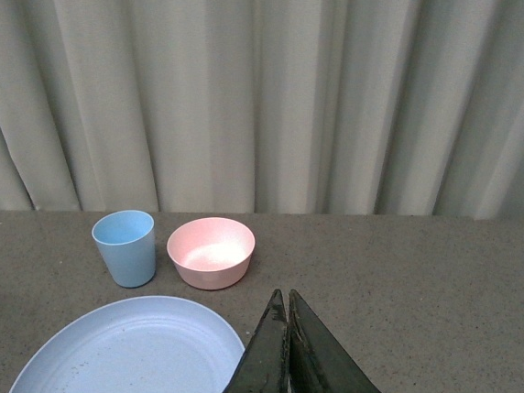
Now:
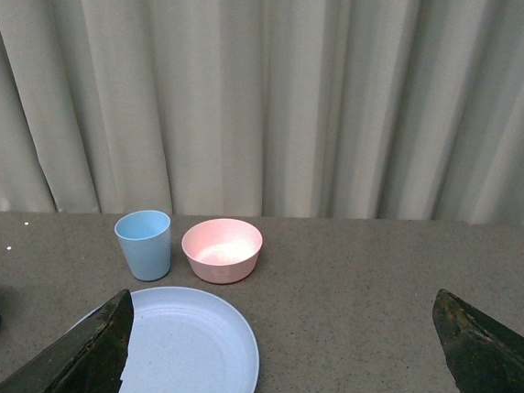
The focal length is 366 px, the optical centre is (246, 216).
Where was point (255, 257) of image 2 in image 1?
[247, 261]
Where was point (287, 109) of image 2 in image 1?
[280, 98]
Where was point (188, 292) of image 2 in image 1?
[173, 302]
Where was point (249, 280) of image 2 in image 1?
[241, 285]
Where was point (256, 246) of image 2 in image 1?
[248, 248]
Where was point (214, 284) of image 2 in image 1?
[203, 290]
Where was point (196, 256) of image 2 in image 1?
[182, 261]
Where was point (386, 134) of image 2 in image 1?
[387, 124]
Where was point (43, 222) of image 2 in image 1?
[18, 221]
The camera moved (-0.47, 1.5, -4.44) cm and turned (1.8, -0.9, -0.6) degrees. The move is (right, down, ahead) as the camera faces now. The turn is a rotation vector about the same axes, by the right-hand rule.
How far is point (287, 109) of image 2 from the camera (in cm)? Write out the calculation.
Same point in image 1: (280, 98)
Lens distortion: small
With the camera's turn undone = (280, 98) rotated by (-1.8, 0.9, 0.6) degrees = (287, 111)
Disparity in y = 111 - 109 = 2 px, too small to triangulate
Depth by eye ~ 60.9 cm
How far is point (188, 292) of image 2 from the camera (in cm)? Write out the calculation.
Same point in image 1: (173, 302)
Lens distortion: small
With the camera's turn undone = (173, 302) rotated by (-1.8, 0.9, 0.6) degrees = (177, 313)
Disparity in y = 313 - 292 = 21 px
Pixels from centre = 313 - 216 = 97 px
Depth = (focal length * move down - pixels from centre * move ahead) / disparity = (366 * 1.5 - 97 * (-4.44)) / 21 = (549 - (-430.68)) / 21 = 979.68 / 21 = 46.7 cm
